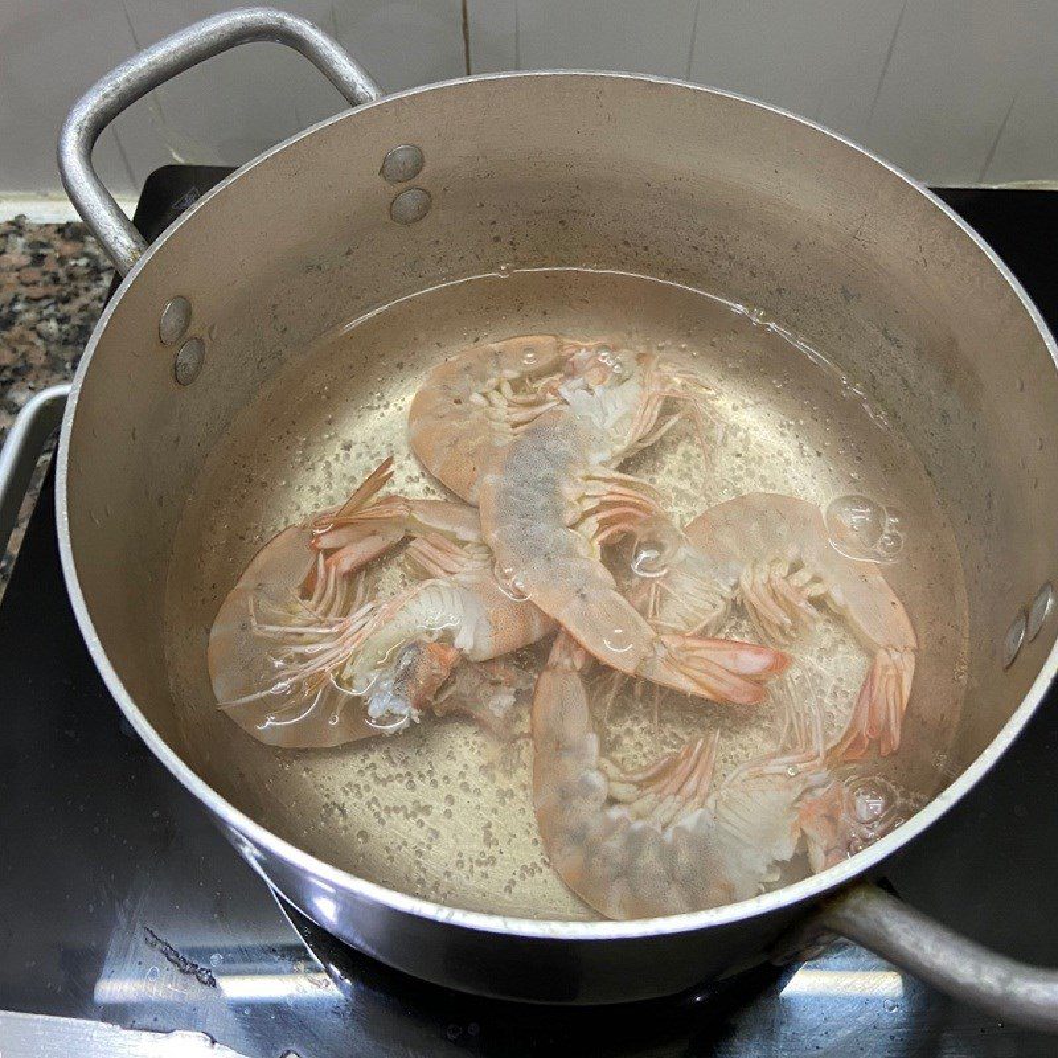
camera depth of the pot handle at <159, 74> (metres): 0.438
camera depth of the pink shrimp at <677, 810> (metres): 0.450
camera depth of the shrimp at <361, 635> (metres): 0.482
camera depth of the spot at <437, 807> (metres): 0.462
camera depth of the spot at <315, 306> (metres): 0.534
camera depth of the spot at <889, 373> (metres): 0.528
